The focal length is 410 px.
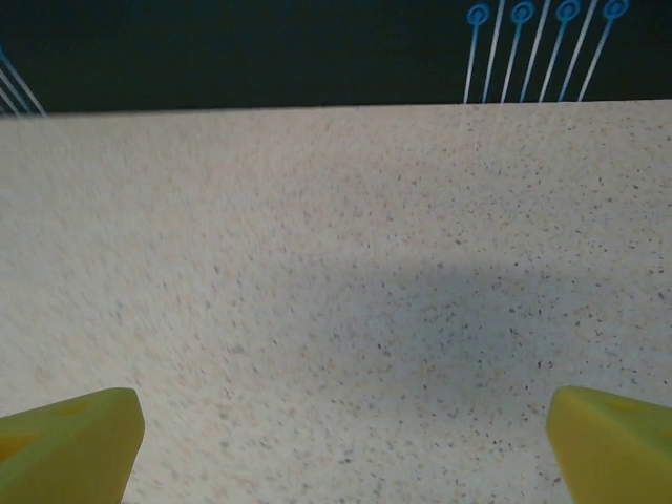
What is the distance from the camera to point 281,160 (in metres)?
0.399

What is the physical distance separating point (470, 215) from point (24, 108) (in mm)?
540

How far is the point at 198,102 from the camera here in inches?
18.22

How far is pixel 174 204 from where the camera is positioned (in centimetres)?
37.8

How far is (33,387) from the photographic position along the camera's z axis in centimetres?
28.1

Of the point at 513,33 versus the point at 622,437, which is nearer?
the point at 622,437

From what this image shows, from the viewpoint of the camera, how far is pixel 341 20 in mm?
376

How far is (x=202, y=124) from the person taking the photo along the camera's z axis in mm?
451

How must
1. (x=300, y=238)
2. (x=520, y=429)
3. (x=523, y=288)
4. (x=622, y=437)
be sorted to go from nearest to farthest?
1. (x=622, y=437)
2. (x=520, y=429)
3. (x=523, y=288)
4. (x=300, y=238)

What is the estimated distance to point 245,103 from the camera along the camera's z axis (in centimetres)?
45.8

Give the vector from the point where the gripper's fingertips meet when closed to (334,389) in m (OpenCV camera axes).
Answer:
(-0.003, 0.049, 0.166)

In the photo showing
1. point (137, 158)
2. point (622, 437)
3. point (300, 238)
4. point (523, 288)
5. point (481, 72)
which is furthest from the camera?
point (137, 158)

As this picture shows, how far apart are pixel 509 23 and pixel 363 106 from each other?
0.155m

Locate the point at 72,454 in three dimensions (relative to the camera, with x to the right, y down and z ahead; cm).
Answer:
(-4.7, 3.5, 7.2)

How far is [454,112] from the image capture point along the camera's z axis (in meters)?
0.416

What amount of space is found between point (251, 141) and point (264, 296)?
192 mm

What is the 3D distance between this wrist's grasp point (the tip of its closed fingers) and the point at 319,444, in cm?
16.5

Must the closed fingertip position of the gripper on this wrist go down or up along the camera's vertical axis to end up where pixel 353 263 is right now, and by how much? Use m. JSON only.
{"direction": "up", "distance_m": 0.029}

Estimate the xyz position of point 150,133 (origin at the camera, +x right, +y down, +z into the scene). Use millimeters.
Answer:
(-207, -135, 452)

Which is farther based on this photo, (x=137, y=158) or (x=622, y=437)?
(x=137, y=158)

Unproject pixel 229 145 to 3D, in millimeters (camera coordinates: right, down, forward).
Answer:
(-111, -114, 423)

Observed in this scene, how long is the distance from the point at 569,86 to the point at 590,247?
0.189m

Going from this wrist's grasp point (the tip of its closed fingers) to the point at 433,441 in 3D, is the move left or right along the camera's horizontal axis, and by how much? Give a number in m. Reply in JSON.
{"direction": "right", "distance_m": 0.053}

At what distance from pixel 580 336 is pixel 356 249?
6.46 inches

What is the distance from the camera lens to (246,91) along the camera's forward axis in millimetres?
446

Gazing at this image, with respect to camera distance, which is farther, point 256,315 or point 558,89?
point 558,89

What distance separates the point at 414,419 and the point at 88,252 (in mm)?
301
